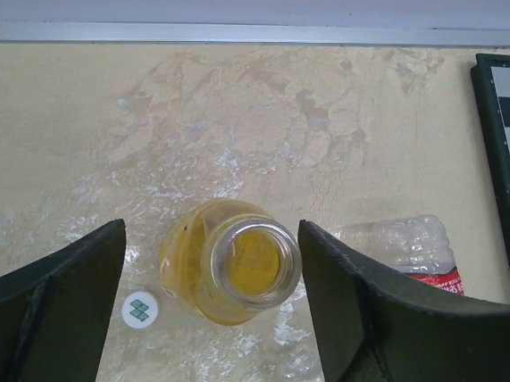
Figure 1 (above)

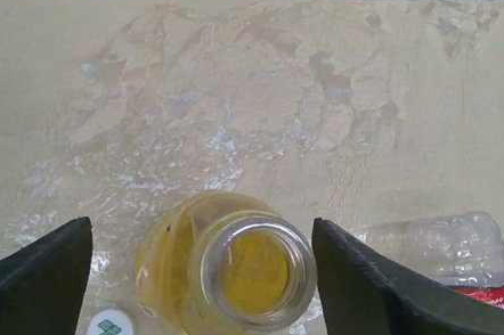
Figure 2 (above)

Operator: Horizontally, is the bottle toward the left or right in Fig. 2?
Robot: Right.
